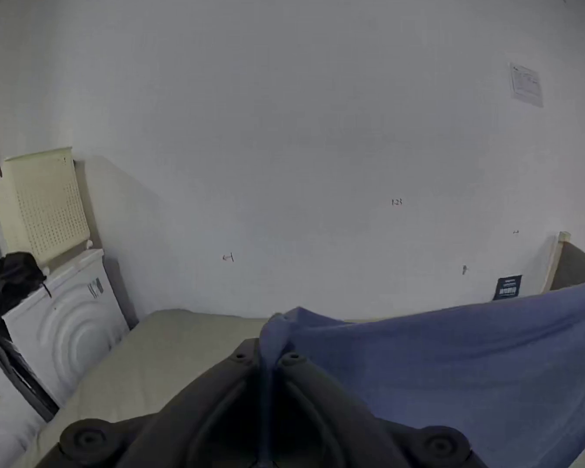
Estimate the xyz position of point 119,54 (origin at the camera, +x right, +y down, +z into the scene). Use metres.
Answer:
(-0.698, -0.768, 0.679)

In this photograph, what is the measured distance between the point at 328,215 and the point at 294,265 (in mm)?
229

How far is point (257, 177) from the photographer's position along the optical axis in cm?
82.9

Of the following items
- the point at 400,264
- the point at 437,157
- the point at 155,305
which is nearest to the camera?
the point at 437,157

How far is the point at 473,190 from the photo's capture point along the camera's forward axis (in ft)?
2.52

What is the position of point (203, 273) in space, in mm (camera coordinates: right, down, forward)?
(-369, 164, 975)

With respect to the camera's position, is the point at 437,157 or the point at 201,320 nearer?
the point at 437,157

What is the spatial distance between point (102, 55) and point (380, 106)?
1173mm

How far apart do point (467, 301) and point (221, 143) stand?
120.2 cm

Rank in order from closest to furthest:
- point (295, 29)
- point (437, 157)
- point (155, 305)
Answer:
1. point (295, 29)
2. point (437, 157)
3. point (155, 305)

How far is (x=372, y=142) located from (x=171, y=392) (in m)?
1.02

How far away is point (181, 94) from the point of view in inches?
29.26

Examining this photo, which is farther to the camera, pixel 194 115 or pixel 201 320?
pixel 201 320

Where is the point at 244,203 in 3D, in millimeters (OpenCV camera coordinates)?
(-169, -109, 864)

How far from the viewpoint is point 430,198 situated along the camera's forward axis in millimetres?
797

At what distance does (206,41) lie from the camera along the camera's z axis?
66.7 centimetres

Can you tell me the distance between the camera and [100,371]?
2.013 feet

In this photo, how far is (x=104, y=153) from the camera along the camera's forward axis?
839 millimetres

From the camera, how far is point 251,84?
722mm

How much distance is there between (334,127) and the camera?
753 mm

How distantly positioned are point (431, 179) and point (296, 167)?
47.9 centimetres

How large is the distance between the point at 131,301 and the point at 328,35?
148.8 cm

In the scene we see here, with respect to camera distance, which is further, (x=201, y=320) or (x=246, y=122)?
(x=201, y=320)
